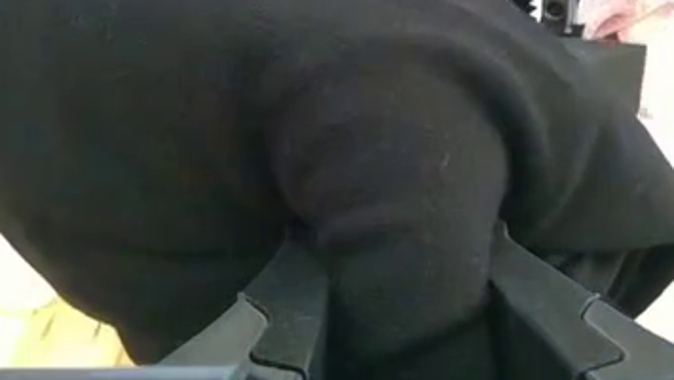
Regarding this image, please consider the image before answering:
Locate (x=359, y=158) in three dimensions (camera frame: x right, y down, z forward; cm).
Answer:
(0.3, -0.5, 8.6)

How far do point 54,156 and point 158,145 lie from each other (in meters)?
0.025

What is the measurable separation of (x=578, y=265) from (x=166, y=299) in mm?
74

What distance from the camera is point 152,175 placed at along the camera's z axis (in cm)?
10.6

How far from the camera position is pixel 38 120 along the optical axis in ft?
0.368

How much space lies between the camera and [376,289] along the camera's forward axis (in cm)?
8.2

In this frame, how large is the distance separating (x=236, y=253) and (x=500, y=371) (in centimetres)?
4.9

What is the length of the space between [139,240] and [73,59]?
34 mm

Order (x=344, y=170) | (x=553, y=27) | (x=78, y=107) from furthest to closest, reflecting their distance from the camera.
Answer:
1. (x=553, y=27)
2. (x=78, y=107)
3. (x=344, y=170)

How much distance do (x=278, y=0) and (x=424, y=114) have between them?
29mm

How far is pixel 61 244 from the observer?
0.120 meters

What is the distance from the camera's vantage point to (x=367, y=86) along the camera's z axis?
8.8 centimetres

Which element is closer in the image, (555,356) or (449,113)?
(555,356)

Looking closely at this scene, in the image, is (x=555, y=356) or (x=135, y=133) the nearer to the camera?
(x=555, y=356)

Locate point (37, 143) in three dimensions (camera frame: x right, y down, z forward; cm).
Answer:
(-5.6, -0.9, 11.4)

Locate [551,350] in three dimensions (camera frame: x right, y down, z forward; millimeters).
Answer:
(21, 16, 62)

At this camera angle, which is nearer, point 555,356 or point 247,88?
point 555,356

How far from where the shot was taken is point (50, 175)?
11.5cm

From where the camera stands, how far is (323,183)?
0.290ft

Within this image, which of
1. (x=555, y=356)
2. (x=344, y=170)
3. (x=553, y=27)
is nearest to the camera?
(x=555, y=356)

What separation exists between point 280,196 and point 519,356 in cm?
4.4

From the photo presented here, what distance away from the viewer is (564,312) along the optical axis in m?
0.070

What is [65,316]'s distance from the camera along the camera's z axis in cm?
37.6
